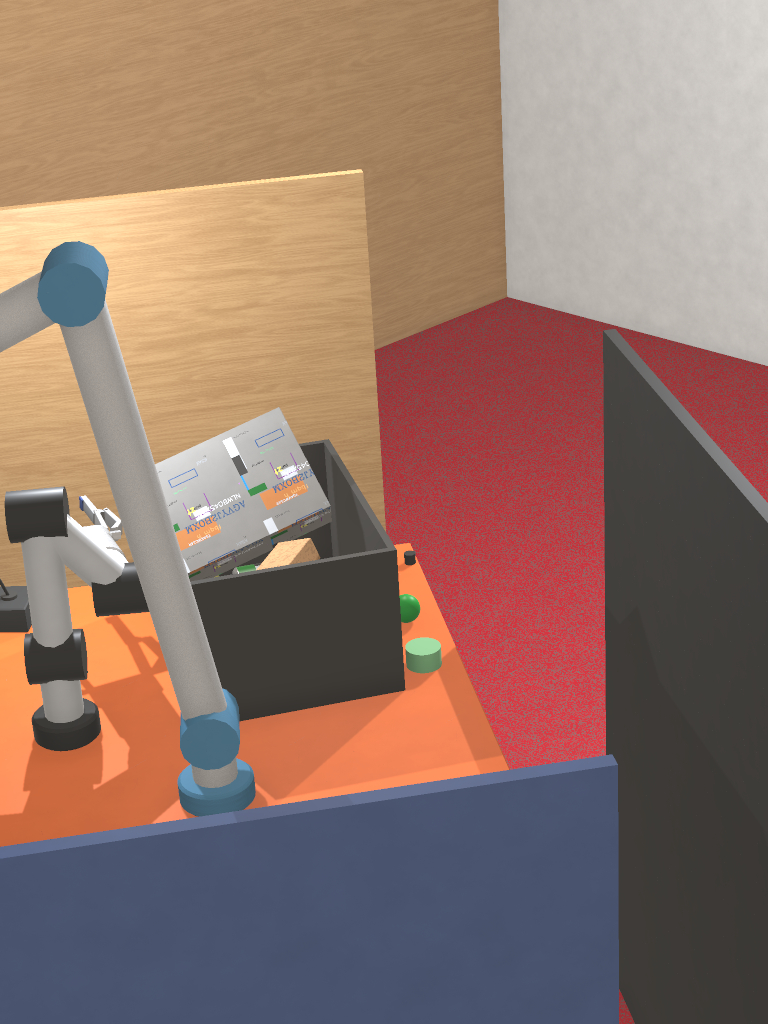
Let me know the depth of the ball located at [409, 608].
a) 21.7 ft b) 14.0 ft c) 9.0 ft d) 33.6 ft
Answer: c
Let me know the depth of the cylinder located at [423, 655].
a) 5.4 ft b) 8.6 ft
Answer: b
Let me know the depth of the box located at [241, 495].
a) 8.7 ft b) 6.2 ft
Answer: a
Let me know the depth of the spot at pixel [0, 498].
a) 40.8 ft b) 80.5 ft c) 10.5 ft d) 20.7 ft
Answer: c
Let me know the depth of the spot at pixel [126, 386].
a) 10.9 ft b) 7.0 ft
Answer: b
Let me know the depth of the spot at pixel [459, 488].
a) 17.7 ft b) 10.8 ft
Answer: a
What depth would a depth sensor at the camera report for the spot at pixel [325, 675]?
a) 4.2 ft b) 8.4 ft c) 1.1 ft d) 2.1 ft
Answer: b
